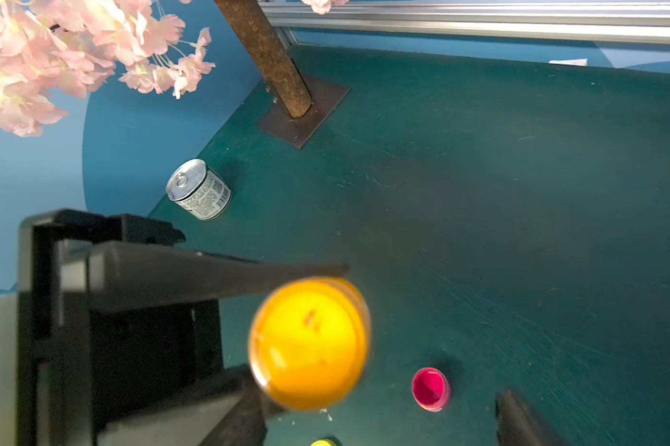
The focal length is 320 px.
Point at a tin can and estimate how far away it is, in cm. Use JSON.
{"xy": [205, 195], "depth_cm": 52.4}
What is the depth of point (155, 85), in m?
0.355
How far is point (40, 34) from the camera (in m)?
0.292
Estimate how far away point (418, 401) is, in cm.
29.8
